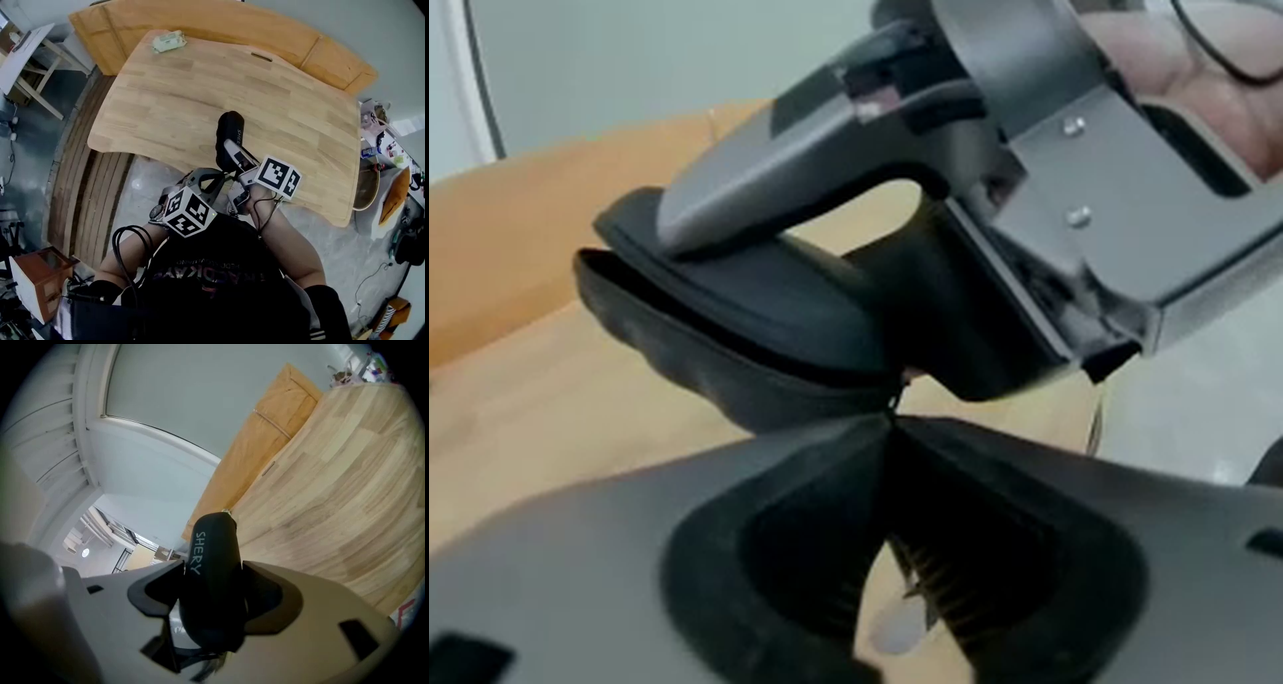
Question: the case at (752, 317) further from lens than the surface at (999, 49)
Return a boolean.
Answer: true

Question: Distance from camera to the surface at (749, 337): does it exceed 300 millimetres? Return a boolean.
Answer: false

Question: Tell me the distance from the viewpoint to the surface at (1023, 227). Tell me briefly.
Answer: Approximately 93 millimetres.

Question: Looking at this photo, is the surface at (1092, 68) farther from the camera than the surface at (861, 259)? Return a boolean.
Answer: false

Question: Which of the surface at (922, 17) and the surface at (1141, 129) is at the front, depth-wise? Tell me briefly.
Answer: Closer: the surface at (1141, 129)

